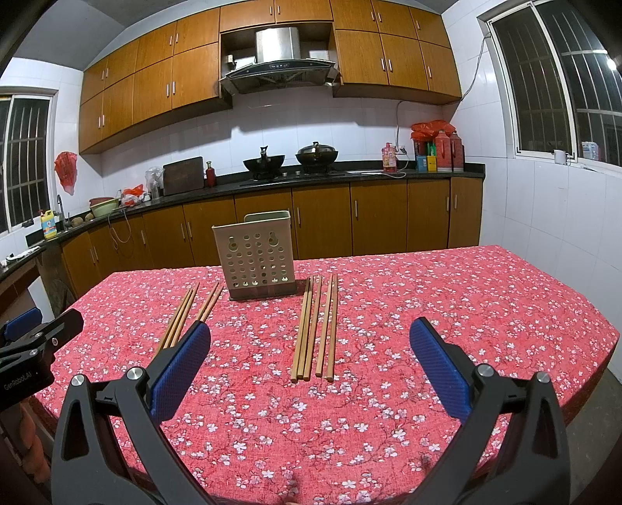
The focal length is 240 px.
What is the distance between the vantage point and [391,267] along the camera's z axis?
512 mm

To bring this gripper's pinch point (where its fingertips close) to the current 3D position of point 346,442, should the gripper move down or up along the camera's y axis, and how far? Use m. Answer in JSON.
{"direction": "down", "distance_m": 0.138}

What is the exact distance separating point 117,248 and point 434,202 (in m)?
2.524

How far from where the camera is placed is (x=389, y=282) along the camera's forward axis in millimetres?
446

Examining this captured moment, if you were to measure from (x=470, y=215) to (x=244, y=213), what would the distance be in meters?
1.736

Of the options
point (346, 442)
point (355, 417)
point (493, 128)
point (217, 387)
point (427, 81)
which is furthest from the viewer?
point (427, 81)

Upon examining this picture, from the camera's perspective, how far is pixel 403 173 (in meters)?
1.515

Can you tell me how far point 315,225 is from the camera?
1581 millimetres

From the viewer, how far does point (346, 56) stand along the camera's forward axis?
4.458 feet

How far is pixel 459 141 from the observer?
1627 millimetres

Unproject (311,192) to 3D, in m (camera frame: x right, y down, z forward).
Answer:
(0.008, -0.385, 1.505)

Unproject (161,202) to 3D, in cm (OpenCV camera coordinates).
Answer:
(-108.0, -36.4, 147.7)

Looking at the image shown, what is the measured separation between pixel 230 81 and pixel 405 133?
1.590m

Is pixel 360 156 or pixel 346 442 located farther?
pixel 360 156

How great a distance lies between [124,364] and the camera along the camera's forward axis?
0.245 m

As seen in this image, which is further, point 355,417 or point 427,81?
point 427,81

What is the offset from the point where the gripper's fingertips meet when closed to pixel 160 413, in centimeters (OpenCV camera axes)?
(-5.2, 1.8, -7.4)

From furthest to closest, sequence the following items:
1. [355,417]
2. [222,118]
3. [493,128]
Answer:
[222,118]
[493,128]
[355,417]

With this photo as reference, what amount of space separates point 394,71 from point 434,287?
1848mm

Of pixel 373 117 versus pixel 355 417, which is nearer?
pixel 355 417

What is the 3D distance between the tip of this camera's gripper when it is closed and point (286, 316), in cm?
25.6

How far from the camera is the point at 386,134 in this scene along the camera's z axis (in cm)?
192.2

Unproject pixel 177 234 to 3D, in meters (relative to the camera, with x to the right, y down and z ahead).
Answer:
(-0.951, -0.127, 1.520)

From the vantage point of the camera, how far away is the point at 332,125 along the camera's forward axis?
187.9 centimetres

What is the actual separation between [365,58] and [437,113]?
38.47 inches

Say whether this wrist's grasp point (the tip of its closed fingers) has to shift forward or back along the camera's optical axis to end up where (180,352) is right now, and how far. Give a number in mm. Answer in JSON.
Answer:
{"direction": "back", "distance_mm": 48}

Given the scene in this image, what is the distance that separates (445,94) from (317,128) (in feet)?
3.938
